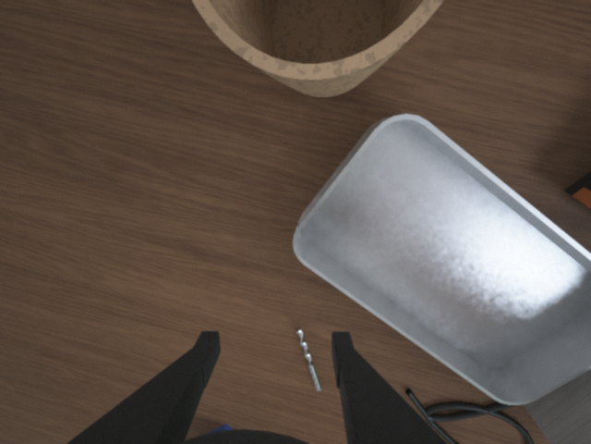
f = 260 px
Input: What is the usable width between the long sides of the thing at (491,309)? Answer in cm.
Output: roughly 9.7 centimetres
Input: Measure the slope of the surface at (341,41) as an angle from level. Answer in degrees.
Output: roughly 0°
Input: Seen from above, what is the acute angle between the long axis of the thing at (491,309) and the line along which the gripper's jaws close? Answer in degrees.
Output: roughly 36°
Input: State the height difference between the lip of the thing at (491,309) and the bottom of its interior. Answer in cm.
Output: roughly 2.7 centimetres
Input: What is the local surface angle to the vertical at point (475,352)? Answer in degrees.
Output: roughly 90°
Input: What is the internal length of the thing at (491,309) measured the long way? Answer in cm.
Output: roughly 18.9 centimetres
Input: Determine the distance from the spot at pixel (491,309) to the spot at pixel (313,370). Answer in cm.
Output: roughly 14.4 centimetres
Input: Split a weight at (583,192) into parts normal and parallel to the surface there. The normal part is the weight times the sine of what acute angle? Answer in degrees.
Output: roughly 0°
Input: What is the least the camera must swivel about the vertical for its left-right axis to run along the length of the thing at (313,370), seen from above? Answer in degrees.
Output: roughly 73°
